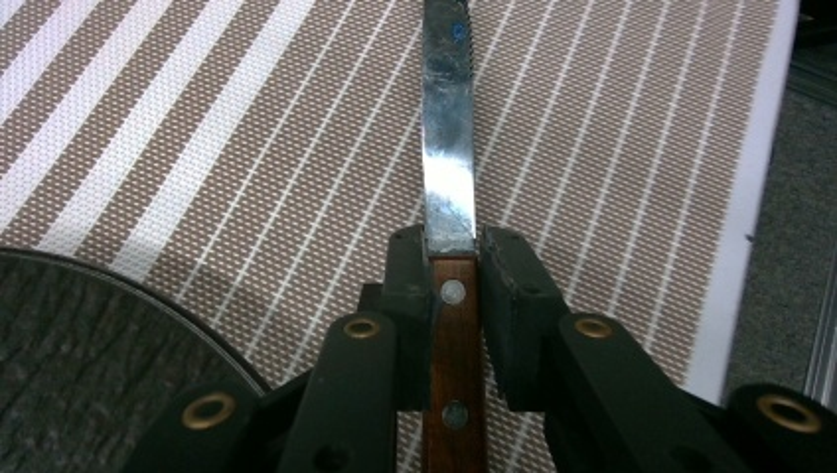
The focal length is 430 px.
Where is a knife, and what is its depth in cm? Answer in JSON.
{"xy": [455, 418], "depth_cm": 8.2}
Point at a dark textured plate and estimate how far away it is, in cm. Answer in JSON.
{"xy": [105, 349], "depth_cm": 9.7}
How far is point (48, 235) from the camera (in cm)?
12.4
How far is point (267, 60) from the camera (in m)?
0.142
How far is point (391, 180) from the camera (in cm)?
13.1
